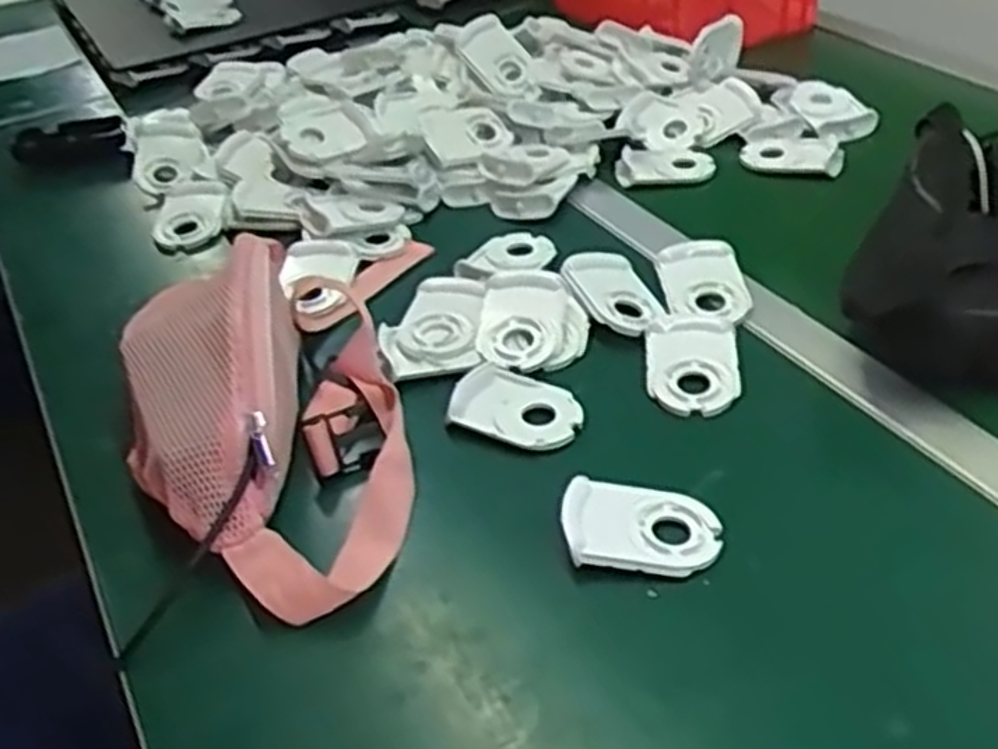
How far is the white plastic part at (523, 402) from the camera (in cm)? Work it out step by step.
Endpoints: (453, 388), (578, 431)
Actual size ≈ 8.4 cm
Size in the image = √((578 − 453)² + (431 − 388)²) = 132 px
Focal length ≈ 1010 px
Distance = focal length × actual size / size in the image = 1010 × 8.4 / 132 = 64.3 cm
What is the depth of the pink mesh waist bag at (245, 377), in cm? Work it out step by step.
Endpoints: (138, 309), (394, 562)
Actual size ≈ 22.9 cm
Size in the image = √((394 − 138)² + (562 − 309)²) = 360 px
Distance = focal length × actual size / size in the image = 1010 × 22.9 / 360 = 64.2 cm
